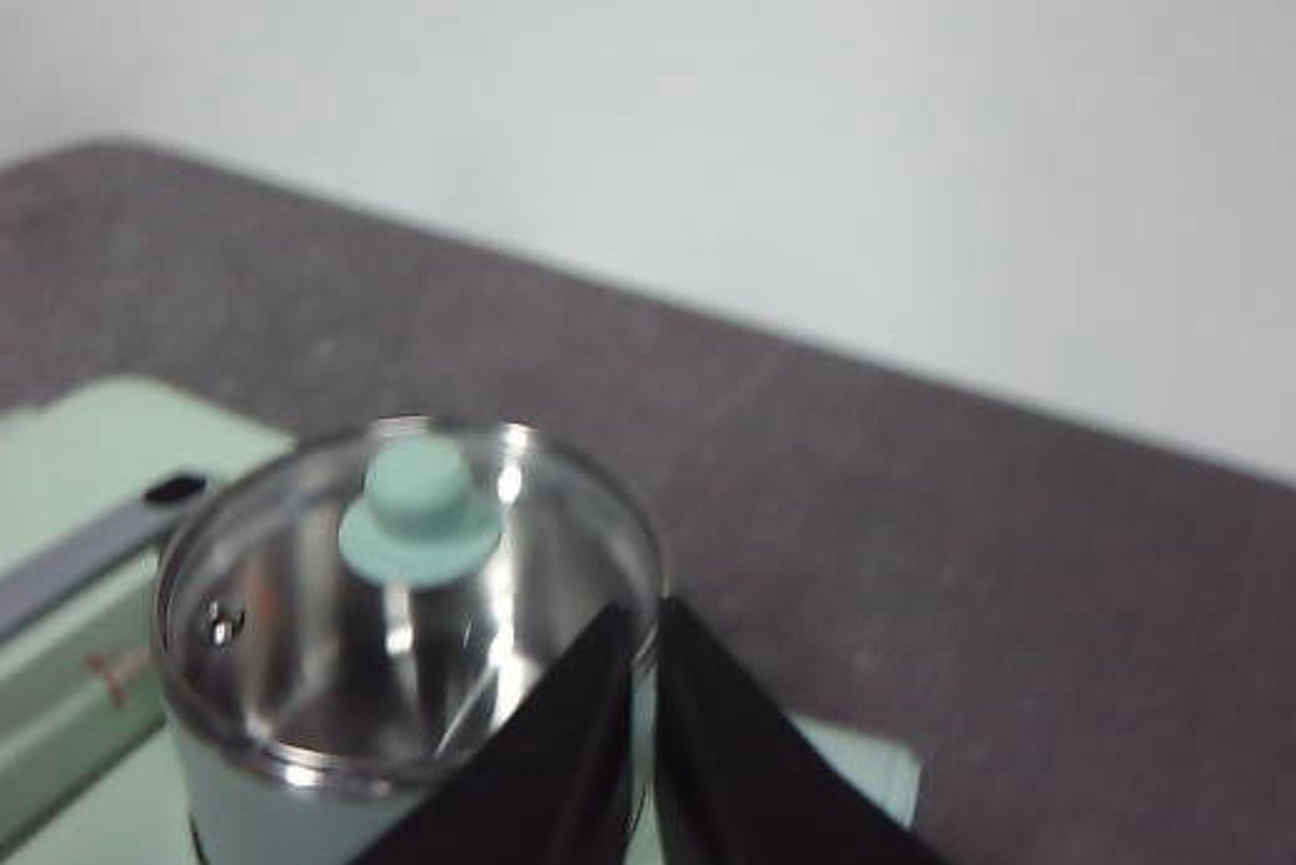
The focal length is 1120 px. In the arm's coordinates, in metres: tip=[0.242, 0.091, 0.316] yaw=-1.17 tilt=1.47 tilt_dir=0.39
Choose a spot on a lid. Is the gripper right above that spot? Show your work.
Lid: at (305, 654)
Going straight down, the gripper lands: below the picture
Error right in the picture ≈ -0.105 m
Error up in the picture ≈ 0.200 m
Picture right, in the arm's axes = (cos(yaw), sin(yaw)) = (cos(-1.17), sin(-1.17)) = (0.390, -0.921)
Picture up, in the arm's axes = (-sin(yaw), cos(yaw)) = (0.921, 0.390)
Move = error right × picture right + error up × picture up = -0.105 × (0.390, -0.921) + 0.200 × (0.921, 0.390) = (0.143, 0.175) m
New position = tip + move = (0.242, 0.091) + (0.143, 0.175) = (0.385, 0.266) m
Distance to move = √(0.143² + 0.175²) = 0.226 m
Lined up (within 0.02 m)? 0.226 ≥ 0.02, so no
